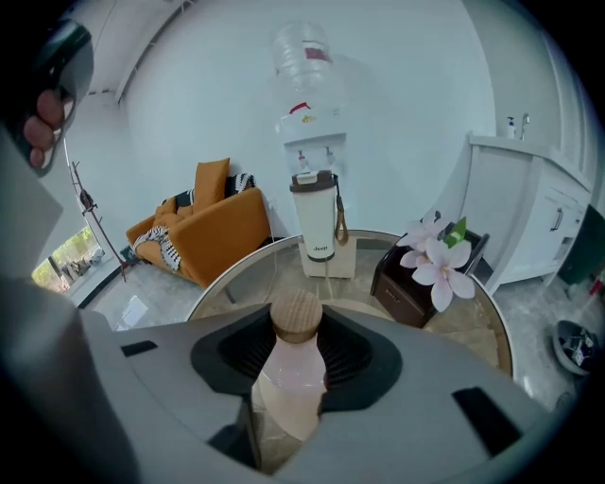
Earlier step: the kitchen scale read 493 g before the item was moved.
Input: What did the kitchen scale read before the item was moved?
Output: 493 g
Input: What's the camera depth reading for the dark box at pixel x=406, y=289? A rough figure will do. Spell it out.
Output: Fifteen centimetres
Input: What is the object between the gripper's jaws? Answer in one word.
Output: Bottle
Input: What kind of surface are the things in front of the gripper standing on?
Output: They are on a round glass-topped table.
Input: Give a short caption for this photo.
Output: Gripper at a round table in a bright room
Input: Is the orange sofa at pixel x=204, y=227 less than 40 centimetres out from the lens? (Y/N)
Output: N
